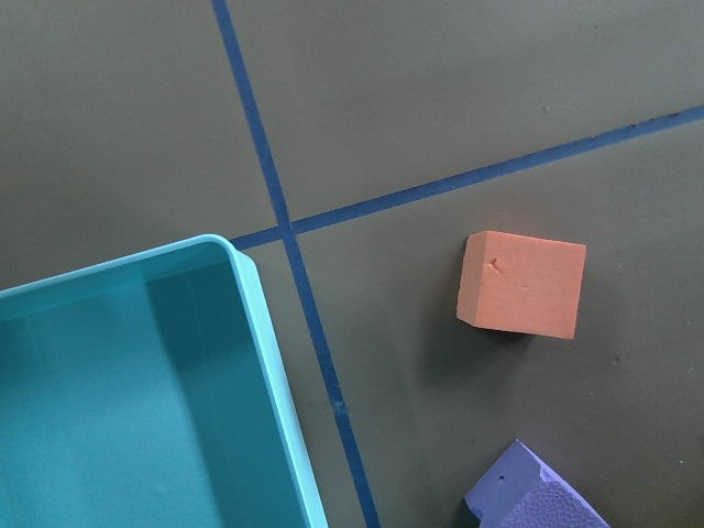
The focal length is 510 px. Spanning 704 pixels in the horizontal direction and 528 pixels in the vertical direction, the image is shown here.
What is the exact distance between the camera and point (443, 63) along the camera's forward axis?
372 millimetres

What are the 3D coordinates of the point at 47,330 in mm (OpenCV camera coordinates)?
(-219, 46, 366)

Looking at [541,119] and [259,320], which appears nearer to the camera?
[259,320]

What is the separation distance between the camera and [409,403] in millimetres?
375

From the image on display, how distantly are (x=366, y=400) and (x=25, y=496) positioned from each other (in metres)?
0.256

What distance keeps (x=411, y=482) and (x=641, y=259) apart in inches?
9.28

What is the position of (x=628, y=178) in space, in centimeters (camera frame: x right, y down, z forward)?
(20.3, -6.5, 37.5)

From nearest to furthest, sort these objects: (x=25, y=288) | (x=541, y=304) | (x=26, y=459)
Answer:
(x=25, y=288) < (x=541, y=304) < (x=26, y=459)

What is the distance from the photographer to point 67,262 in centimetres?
36.8

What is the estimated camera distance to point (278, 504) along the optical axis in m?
0.371

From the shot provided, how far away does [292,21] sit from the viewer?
0.370 m

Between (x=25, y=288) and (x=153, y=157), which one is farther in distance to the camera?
(x=153, y=157)

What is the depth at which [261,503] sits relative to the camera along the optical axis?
371mm

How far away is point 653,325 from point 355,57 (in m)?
0.294

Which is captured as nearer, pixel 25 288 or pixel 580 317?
pixel 25 288

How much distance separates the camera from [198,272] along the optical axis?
368mm

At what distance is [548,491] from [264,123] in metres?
0.311

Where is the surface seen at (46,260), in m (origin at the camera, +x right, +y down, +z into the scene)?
(-0.220, -0.005, 0.367)

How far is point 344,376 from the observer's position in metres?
0.374

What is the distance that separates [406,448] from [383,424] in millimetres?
25

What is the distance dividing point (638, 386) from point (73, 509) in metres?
0.423

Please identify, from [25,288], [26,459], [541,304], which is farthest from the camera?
[26,459]

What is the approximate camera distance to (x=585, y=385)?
1.238ft
